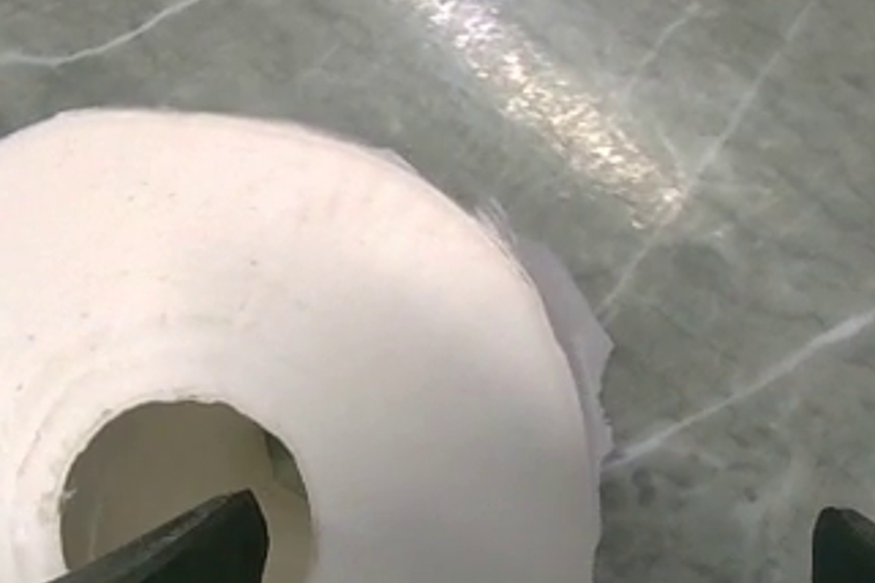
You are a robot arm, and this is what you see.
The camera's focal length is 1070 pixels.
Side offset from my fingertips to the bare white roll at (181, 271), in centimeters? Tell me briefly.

Looks like 4.6 centimeters left.

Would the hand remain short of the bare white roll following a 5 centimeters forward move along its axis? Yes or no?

no

